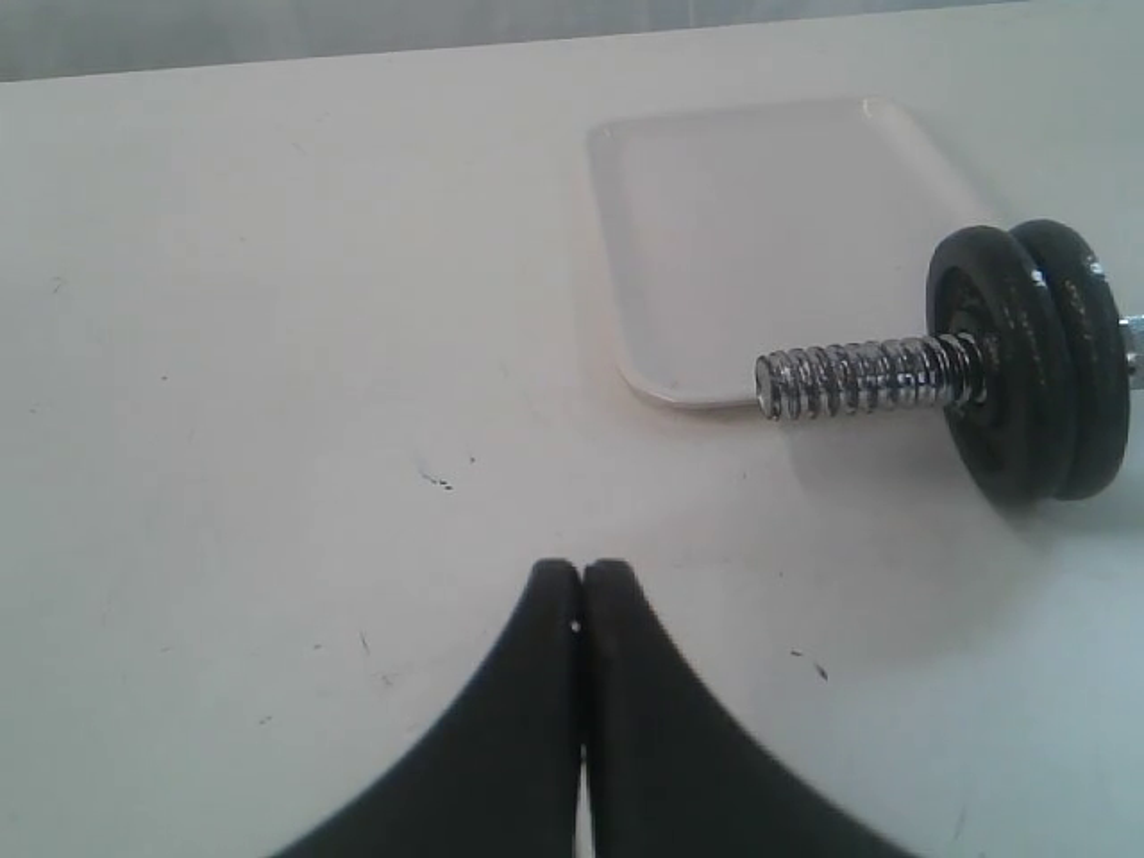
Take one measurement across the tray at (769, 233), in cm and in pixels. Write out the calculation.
Real span ≈ 17.8 cm
Edges: (611, 271), (960, 226)
Span in pixels = √((960 - 611)² + (271 - 226)²) = 352 px
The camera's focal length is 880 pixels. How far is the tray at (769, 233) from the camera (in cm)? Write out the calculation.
Depth = focal length · real span / span in pixels = 880 · 17.8 / 352 = 44.5 cm
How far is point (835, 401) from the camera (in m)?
0.29
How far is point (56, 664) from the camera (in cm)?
27.6
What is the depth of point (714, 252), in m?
0.43
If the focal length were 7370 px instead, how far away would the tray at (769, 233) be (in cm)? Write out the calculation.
Depth = focal length · real span / span in pixels = 7370 · 17.8 / 352 = 372.7 cm
